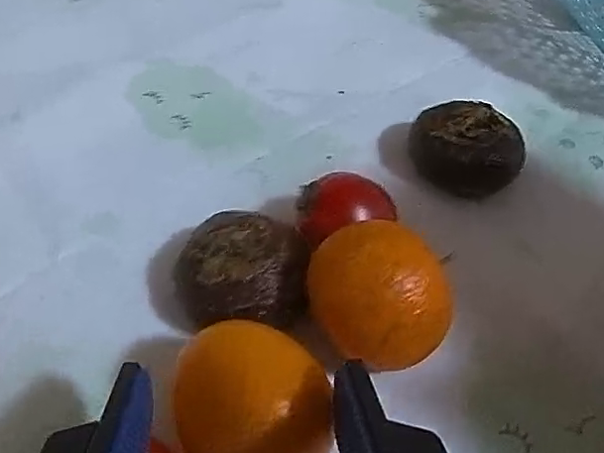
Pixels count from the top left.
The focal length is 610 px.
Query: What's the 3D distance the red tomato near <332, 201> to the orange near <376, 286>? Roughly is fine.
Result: 0.04 meters
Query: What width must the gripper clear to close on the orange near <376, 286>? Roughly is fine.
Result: 0.03 meters
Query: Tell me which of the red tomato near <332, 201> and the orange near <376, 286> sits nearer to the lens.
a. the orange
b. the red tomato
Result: a
